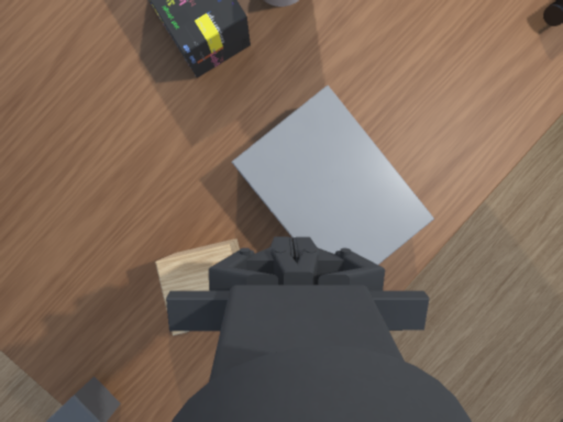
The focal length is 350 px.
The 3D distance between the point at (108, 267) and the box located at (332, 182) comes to 0.209 m.
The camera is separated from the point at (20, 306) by 0.305 m.
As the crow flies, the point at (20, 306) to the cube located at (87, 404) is 0.107 m.
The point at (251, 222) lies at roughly 0.310 m from the camera.
